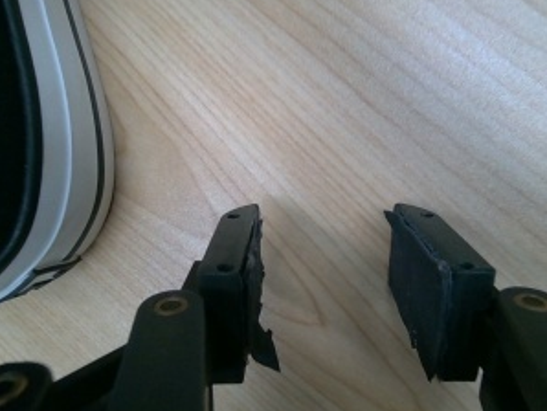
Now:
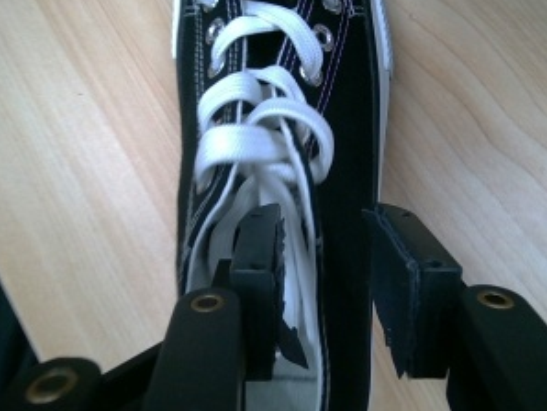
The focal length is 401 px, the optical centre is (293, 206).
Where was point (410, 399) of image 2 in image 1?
[190, 137]
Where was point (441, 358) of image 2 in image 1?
on the gripper
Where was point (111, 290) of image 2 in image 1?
out of view
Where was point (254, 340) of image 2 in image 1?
on the gripper
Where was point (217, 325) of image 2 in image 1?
on the gripper
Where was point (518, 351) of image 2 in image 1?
on the gripper
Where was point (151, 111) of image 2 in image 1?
out of view
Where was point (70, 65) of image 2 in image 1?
out of view
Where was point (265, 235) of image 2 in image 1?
on the gripper
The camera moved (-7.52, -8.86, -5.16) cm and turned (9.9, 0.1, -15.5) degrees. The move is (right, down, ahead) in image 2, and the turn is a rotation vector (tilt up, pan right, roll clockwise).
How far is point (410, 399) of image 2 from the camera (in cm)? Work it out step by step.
Match in image 1: (190, 137)
Lens distortion: small
Corrected for the turn = (190, 137) rotated by (-9.9, -0.1, 15.5) degrees = (204, 182)
Parallax in y = 182 - 399 = -217 px
Pixels from centre = 182 - 206 = -24 px
Depth = (focal length * move down - pixels from centre * move ahead) / parallax = (401 * (-8.86) - (-24) * (-5.16)) / (-217) = (-3552.86 - 123.84) / (-217) = -3676.7 / (-217) = 16.9 cm
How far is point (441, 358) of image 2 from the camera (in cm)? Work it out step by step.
Match in image 1: it moves with the camera, so can't triangulate
Depth by eye ~ 7.5 cm
